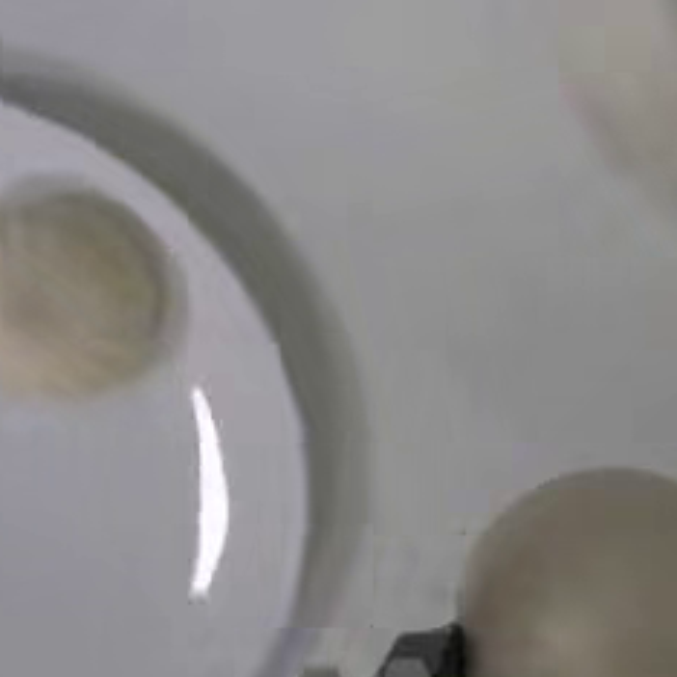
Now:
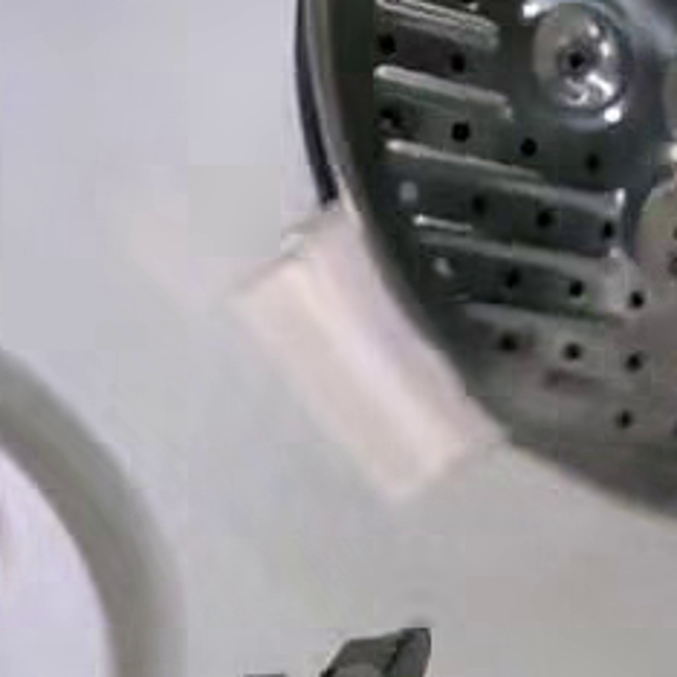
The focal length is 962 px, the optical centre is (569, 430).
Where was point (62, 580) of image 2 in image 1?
[253, 372]
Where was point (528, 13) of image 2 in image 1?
out of view
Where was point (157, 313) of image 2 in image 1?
[348, 92]
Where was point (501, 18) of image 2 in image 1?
out of view
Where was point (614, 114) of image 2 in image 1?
out of view
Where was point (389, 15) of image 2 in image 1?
out of view
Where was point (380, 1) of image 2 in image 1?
out of view
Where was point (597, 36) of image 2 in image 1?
out of view
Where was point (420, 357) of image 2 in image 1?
out of view
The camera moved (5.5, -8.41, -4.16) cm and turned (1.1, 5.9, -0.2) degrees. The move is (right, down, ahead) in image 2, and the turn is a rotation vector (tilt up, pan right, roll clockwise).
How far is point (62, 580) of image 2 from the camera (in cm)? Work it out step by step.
In image 1: (253, 372)
Lens distortion: small
With the camera's turn undone = (253, 372) rotated by (-1.1, -5.9, 0.2) degrees = (140, 387)
Parallax in y = 387 - 580 = -193 px
Pixels from centre = 387 - 430 = -43 px
Depth = (focal length * move down - pixels from centre * move ahead) / parallax = (962 * (-8.41) - (-43) * (-4.16)) / (-193) = (-8090.42 - 178.88) / (-193) = -8269.3 / (-193) = 42.8 cm
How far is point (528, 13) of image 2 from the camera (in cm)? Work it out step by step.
In image 1: out of view, so can't triangulate
Depth by eye ≈ 33.5 cm
